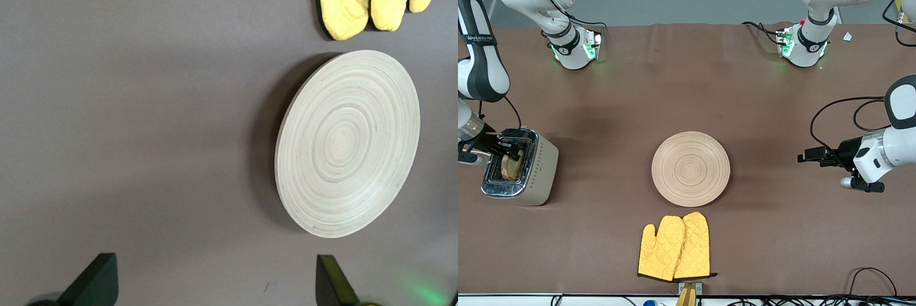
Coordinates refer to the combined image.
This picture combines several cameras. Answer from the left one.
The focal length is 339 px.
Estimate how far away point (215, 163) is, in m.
0.465
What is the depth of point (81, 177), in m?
0.387
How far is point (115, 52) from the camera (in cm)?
37.1
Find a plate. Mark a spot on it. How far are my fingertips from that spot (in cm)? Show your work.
Where the fingertips would meet: at (216, 274), depth ≈ 16.4 cm
Plate: at (348, 144), depth ≈ 55.6 cm
Ahead = object depth − fingertip depth = 55.6 − 16.4 = 39.2 cm
Right of the fingertips ≈ 19.3 cm
Down from the fingertips ≈ -6.6 cm
Straight-line distance = √(ahead² + right² + down²) = √(39.2² + 19.3² + (-6.6)²) = 44.2 cm
